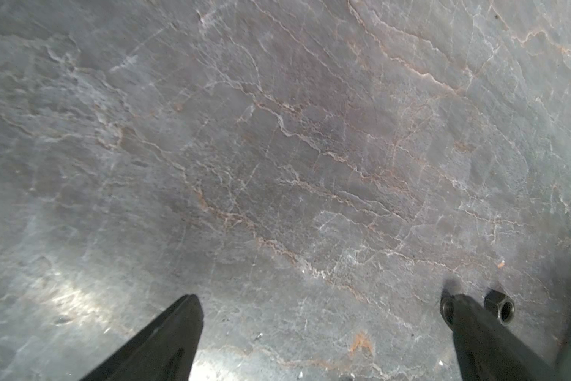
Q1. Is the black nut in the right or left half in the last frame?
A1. right

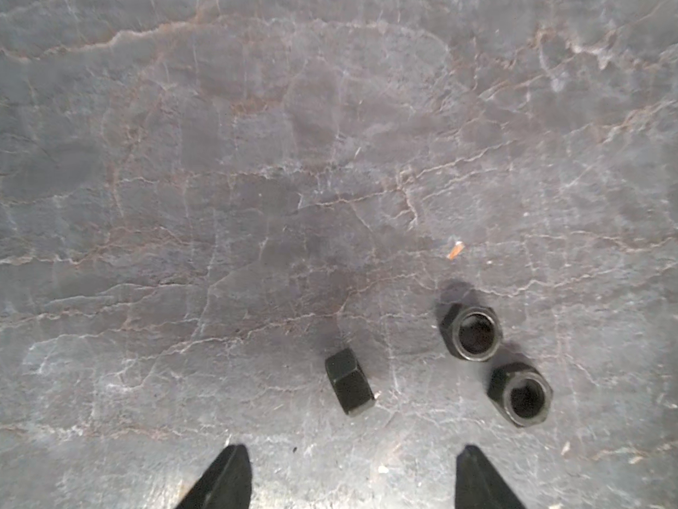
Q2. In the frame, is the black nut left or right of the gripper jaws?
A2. right

